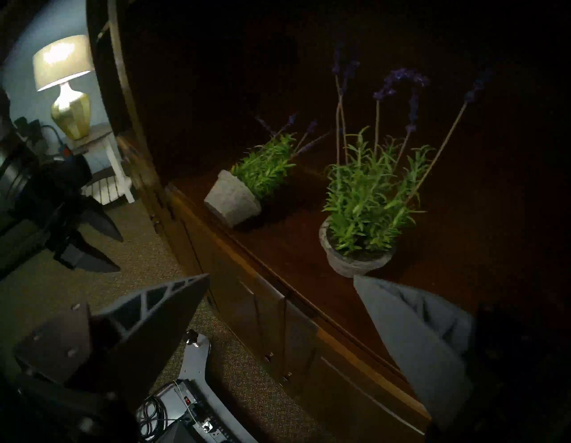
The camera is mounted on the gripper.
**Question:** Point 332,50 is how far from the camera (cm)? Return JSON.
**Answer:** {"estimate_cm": 35.8}

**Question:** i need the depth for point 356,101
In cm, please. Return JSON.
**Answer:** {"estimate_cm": 38.4}

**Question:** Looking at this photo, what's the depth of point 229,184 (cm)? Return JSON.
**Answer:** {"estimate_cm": 34.5}

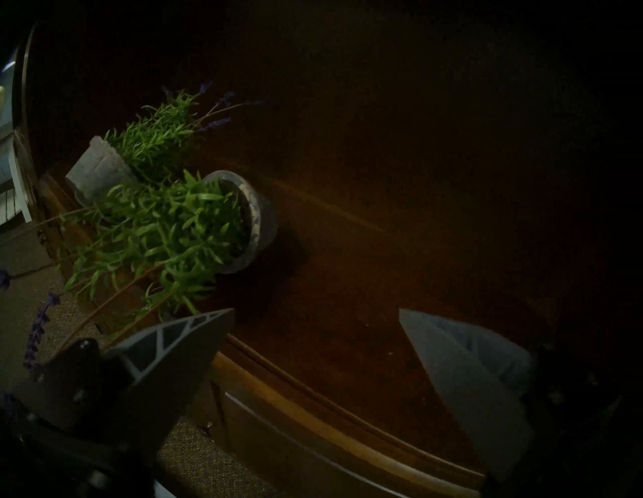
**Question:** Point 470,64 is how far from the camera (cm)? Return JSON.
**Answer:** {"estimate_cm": 24.1}

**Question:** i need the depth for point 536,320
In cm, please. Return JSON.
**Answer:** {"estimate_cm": 29.6}

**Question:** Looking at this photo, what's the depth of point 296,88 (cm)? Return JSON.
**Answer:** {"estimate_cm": 35.4}

